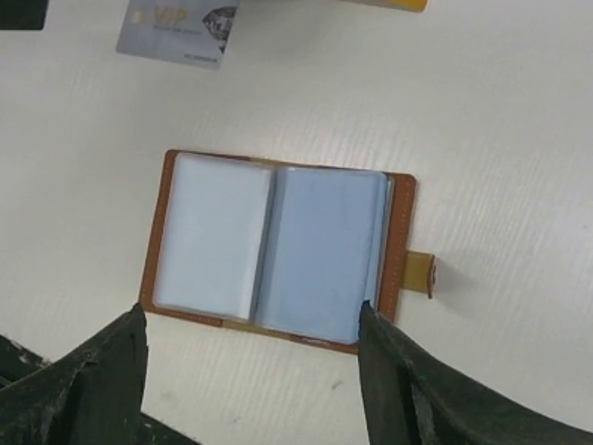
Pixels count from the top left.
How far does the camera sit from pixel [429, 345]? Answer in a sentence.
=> Measured from the camera, pixel [429, 345] is 31.8 centimetres away.
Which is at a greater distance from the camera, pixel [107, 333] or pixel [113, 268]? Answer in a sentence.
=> Of pixel [107, 333] and pixel [113, 268], the one farther from the camera is pixel [113, 268].
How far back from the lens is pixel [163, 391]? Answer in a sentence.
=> From where the picture was taken, pixel [163, 391] is about 36.5 centimetres away.
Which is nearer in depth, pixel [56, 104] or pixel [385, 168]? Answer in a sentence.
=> Measured from the camera, the closer of pixel [56, 104] and pixel [385, 168] is pixel [385, 168].
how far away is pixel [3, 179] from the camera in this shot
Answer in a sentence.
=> From the lens, pixel [3, 179] is about 43.0 centimetres away.
